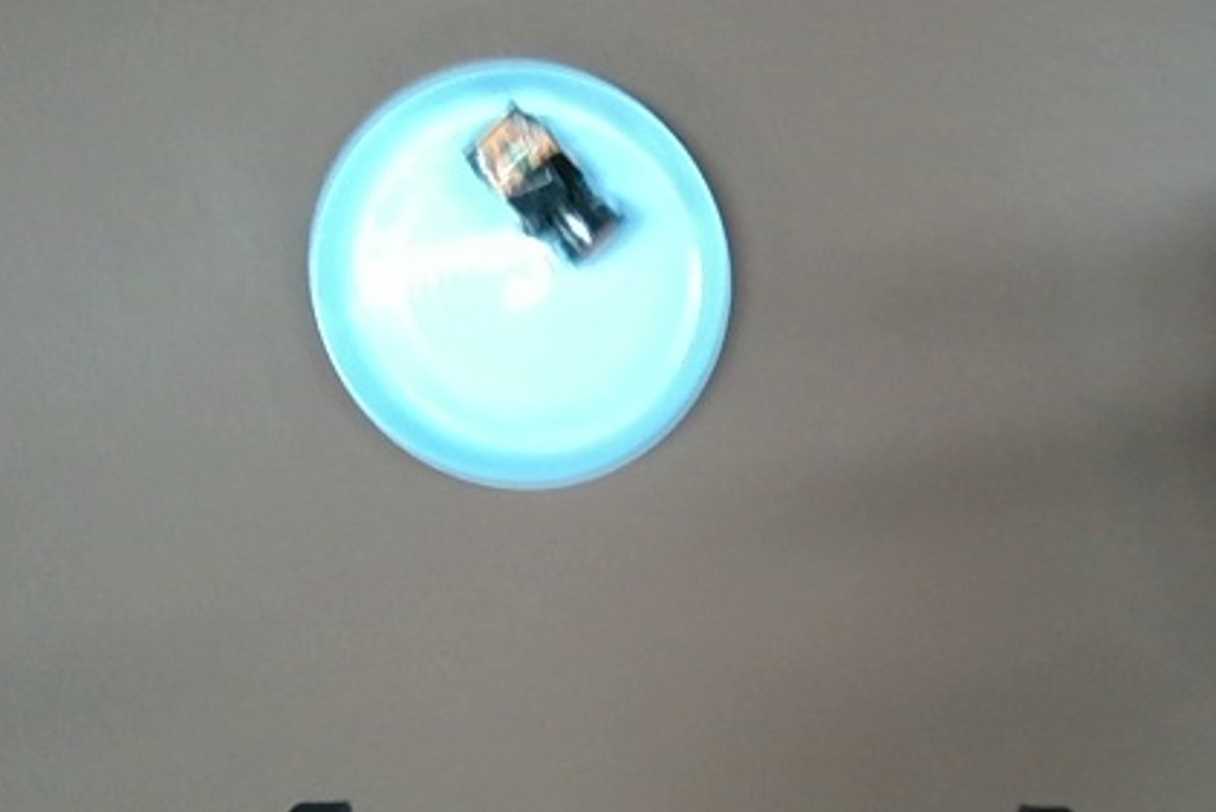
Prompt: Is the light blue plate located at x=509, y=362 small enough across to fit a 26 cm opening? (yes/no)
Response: yes

